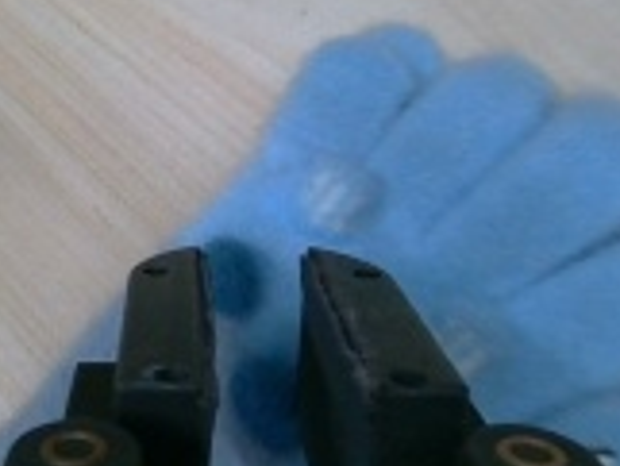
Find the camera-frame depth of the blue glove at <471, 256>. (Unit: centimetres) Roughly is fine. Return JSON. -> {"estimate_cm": 12}
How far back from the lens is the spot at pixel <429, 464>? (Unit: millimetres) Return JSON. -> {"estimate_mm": 75}
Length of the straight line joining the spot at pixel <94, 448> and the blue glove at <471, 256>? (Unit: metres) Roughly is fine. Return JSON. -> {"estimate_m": 0.07}
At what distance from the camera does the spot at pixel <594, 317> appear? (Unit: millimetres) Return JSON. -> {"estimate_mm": 135}
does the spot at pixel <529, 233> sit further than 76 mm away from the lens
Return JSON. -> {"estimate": true}
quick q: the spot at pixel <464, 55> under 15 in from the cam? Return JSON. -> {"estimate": true}
